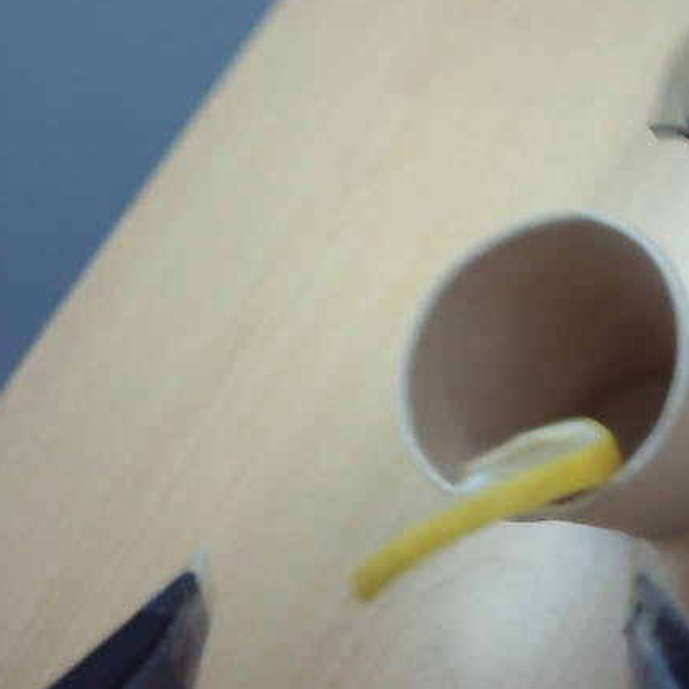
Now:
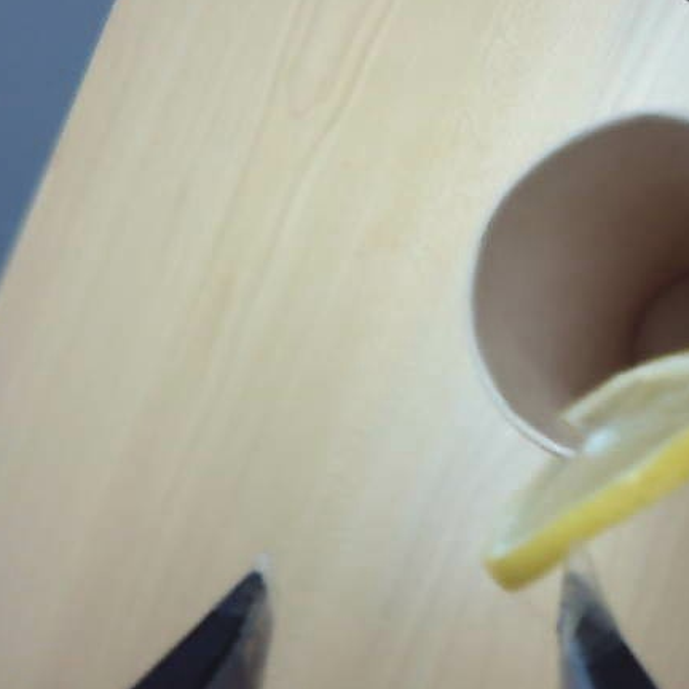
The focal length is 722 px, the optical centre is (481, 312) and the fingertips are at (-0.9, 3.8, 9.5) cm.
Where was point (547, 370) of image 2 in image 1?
[472, 430]
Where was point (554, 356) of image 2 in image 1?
[486, 421]
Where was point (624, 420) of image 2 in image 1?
[501, 467]
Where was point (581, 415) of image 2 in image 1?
[481, 465]
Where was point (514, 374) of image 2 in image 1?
[435, 423]
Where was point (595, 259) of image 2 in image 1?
[539, 343]
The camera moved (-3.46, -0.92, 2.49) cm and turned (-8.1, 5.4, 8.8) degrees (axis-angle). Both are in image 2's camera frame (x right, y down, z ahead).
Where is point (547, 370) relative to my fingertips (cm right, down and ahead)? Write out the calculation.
Match in image 1: (472, 430)
Lens distortion: small
Without the rotation = (472, 430) rotated by (8.1, -5.4, -8.8) degrees = (415, 333)
Parallax in x = 415 − 547 = -132 px
Pixels from centre = 415 − 481 = -66 px
Depth = (focal length × move right − pixels from centre × move ahead) ÷ parallax = (722 × (-3.46) − (-66) × 2.49) ÷ (-132) = (-2498.12 − (-164.34)) ÷ (-132) = -2333.78 ÷ (-132) = 17.7 cm
Right of the camera = (x − centre x) × depth ÷ focal length = (547 − 481) × 17.7 ÷ 722 = 1.6 cm
Down from the camera = (y − centre y) × depth ÷ focal length = (370 − 312) × 17.7 ÷ 722 = 1.4 cm
Offset = (right, down, depth) − fingertips = (1.6, 1.4, 17.7) − (-0.9, 3.8, 9.5) = (2.5, -2.4, 8.2) cm
Between the fingers? no
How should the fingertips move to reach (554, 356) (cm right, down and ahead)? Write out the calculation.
Match in image 1: (486, 421)
Lens distortion: small
Without the rotation = (486, 421) rotated by (8.1, -5.4, -8.8) degrees = (427, 322)
Parallax in x = 427 − 554 = -127 px
Pixels from centre = 427 − 481 = -54 px
Depth = (focal length × move right − pixels from centre × move ahead) ÷ parallax = (722 × (-3.46) − (-54) × 2.49) ÷ (-127) = (-2498.12 − (-134.46)) ÷ (-127) = -2363.66 ÷ (-127) = 18.6 cm
Right of the camera = (x − centre x) × depth ÷ focal length = (554 − 481) × 18.6 ÷ 722 = 1.9 cm
Down from the camera = (y − centre y) × depth ÷ focal length = (356 − 312) × 18.6 ÷ 722 = 1.1 cm
Offset = (right, down, depth) − fingertips = (1.9, 1.1, 18.6) − (-0.9, 3.8, 9.5) = (2.8, -2.7, 9.1) cm
Between the fingers? no
